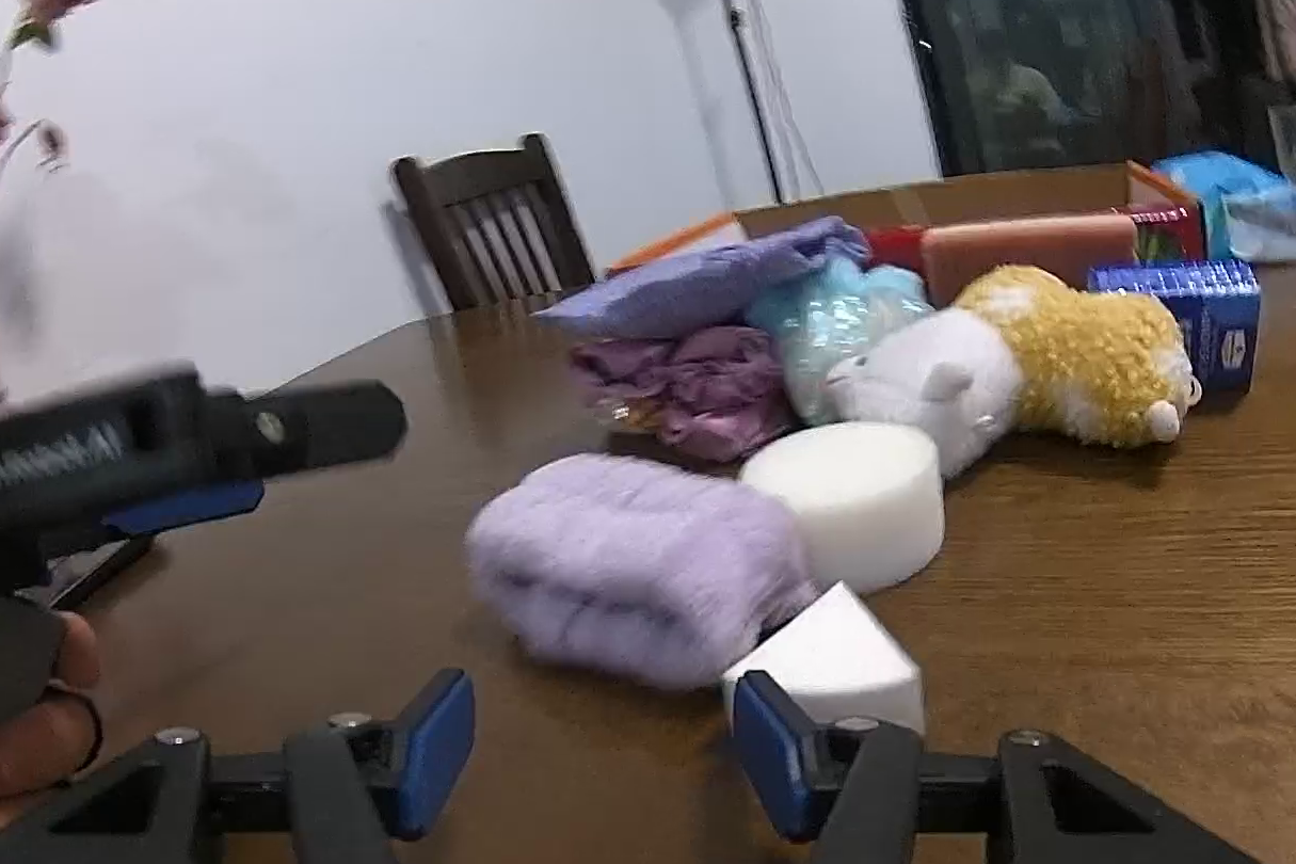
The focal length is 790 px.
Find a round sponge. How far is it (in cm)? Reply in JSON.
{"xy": [861, 488], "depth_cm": 20.5}
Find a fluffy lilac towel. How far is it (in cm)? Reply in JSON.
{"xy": [618, 565], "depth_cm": 19.8}
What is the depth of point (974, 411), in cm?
23.8
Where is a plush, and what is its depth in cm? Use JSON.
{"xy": [1021, 353], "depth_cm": 24.5}
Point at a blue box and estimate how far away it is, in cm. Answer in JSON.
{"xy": [1211, 296], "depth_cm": 23.5}
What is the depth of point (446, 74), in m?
1.146
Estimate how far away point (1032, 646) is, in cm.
17.4
